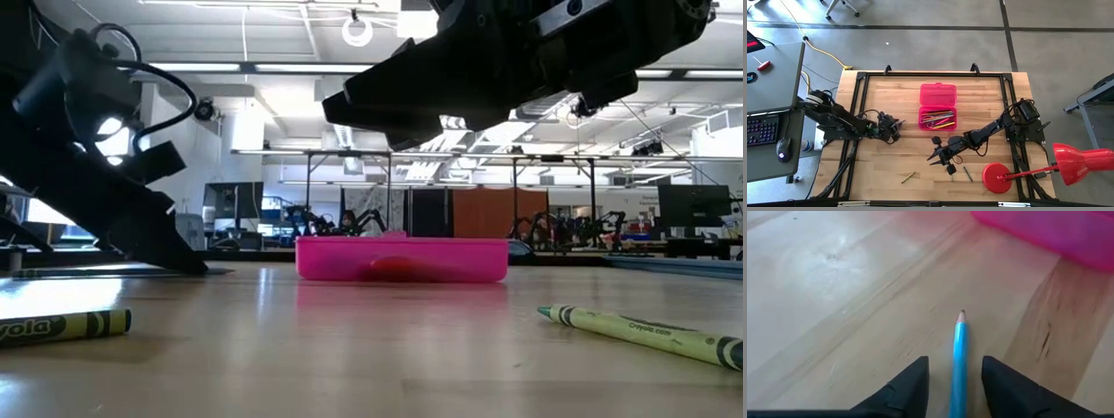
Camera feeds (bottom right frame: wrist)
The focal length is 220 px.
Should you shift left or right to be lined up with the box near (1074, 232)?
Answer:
right
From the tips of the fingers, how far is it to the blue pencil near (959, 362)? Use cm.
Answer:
0.7
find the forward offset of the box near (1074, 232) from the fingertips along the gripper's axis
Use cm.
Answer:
5.7
